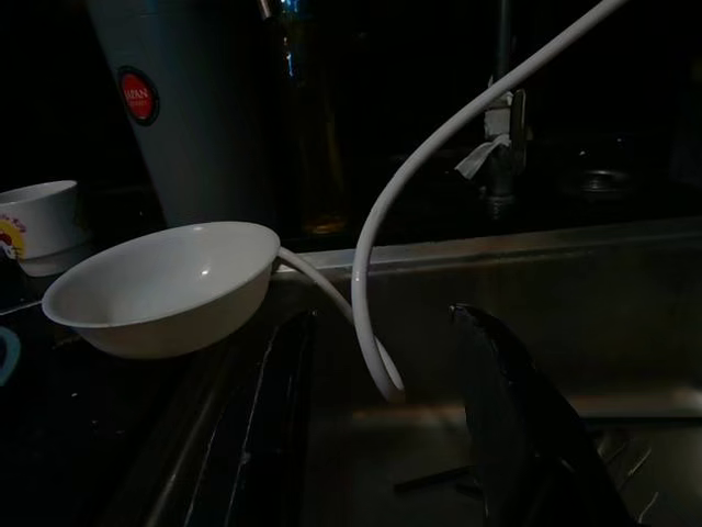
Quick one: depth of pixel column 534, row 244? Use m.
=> 0.439m from the camera.
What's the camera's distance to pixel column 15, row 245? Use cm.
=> It's roughly 43.5cm from the lens.
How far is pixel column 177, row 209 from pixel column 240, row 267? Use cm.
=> roughly 12.8cm
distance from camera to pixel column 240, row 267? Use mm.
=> It's roughly 348mm from the lens.
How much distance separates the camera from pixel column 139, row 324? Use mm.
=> Depth: 244mm.
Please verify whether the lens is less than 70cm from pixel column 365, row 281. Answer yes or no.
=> Yes.
